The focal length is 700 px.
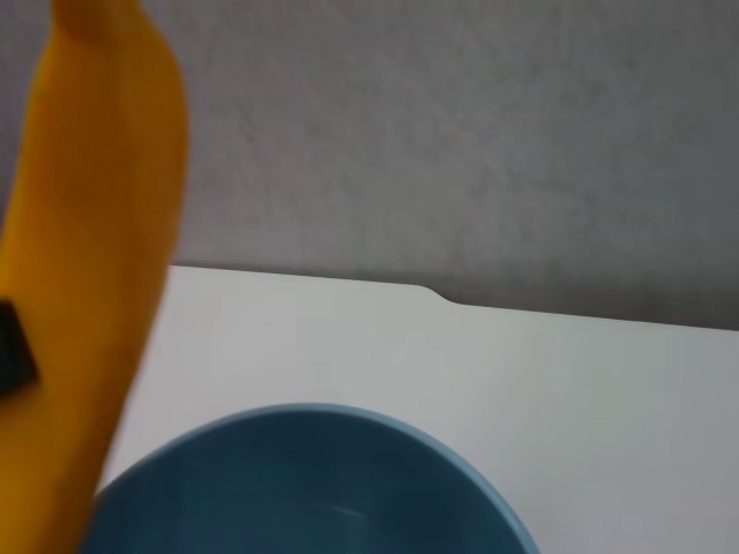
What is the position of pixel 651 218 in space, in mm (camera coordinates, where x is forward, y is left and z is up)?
(529, -206, 45)

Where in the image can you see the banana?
(94, 278)

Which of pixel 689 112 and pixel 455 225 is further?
pixel 455 225

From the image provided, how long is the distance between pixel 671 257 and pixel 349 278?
1.038 feet

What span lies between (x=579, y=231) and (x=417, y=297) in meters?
0.155

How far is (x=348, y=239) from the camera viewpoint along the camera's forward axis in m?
0.692

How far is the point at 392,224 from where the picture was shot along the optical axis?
2.144ft

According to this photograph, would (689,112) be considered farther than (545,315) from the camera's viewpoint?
No

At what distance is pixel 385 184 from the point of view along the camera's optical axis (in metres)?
0.630

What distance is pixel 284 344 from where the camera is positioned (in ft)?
2.037

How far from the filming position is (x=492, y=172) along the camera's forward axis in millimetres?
572

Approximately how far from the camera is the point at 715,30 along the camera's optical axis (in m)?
0.440

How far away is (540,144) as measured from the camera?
1.764 feet

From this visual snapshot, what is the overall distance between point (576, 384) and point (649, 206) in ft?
0.484

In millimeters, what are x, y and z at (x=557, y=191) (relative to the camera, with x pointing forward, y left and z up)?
(554, -142, 69)

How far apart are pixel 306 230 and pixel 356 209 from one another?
7.4 centimetres

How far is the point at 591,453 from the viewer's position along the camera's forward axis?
0.436 metres

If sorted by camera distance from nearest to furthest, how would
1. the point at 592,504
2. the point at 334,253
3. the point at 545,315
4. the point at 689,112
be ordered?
the point at 592,504 < the point at 689,112 < the point at 545,315 < the point at 334,253
